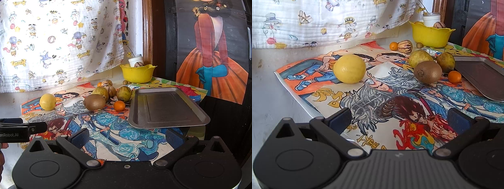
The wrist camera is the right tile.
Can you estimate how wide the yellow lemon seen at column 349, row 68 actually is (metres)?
0.058
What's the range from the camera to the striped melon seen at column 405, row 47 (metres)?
0.500
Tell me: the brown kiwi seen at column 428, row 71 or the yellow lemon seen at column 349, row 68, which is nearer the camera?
yellow lemon
